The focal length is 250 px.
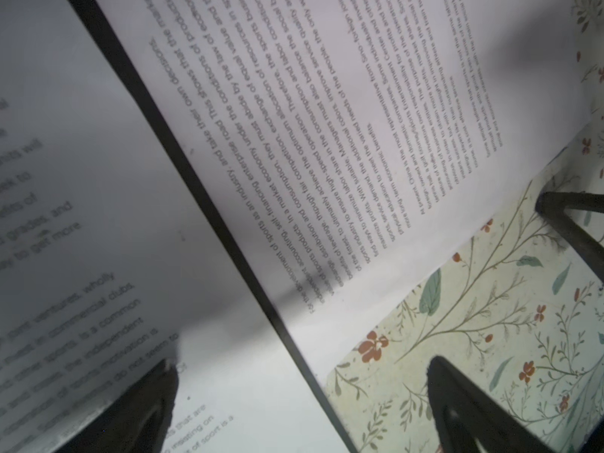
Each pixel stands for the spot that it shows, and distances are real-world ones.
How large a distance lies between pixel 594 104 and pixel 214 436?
0.34 meters

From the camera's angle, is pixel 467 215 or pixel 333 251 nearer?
pixel 333 251

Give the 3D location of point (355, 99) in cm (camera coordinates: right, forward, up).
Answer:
(2.6, 12.5, 5.8)

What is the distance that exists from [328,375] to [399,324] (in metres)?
0.05

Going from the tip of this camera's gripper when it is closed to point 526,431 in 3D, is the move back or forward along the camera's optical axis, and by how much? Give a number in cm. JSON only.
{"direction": "back", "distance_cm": 3.2}

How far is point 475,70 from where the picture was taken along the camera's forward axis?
0.15m

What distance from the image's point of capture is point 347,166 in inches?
4.99

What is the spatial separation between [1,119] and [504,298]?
0.908ft

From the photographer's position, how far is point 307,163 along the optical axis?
0.12m

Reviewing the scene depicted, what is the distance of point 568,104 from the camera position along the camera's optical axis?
0.19 metres

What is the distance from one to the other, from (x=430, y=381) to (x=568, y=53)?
0.24 m

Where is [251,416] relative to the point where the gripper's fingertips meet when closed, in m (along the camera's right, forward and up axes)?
(-0.023, 0.024, -0.031)

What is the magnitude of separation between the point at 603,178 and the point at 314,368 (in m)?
0.29

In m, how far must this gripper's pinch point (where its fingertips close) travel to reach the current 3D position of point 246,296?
0.04

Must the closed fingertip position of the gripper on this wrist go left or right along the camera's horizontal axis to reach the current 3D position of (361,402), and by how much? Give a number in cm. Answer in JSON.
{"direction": "right", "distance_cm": 3.5}

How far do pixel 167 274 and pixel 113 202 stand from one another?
0.03 m

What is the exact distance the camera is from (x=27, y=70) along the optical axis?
80 millimetres

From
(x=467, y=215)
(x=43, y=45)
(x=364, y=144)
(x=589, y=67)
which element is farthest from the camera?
(x=589, y=67)

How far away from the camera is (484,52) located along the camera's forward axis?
0.15 metres

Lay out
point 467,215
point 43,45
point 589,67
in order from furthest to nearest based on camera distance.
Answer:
point 589,67
point 467,215
point 43,45

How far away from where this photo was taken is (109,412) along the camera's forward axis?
6.8 cm

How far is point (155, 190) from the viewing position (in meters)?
0.10

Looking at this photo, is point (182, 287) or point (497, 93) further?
point (497, 93)

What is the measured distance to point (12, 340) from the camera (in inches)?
3.29

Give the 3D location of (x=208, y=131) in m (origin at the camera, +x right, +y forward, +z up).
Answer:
(-0.038, 0.102, 0.036)

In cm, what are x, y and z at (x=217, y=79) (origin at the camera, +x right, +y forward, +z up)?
(-3.4, 10.1, 5.5)

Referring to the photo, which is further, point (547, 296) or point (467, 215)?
point (547, 296)
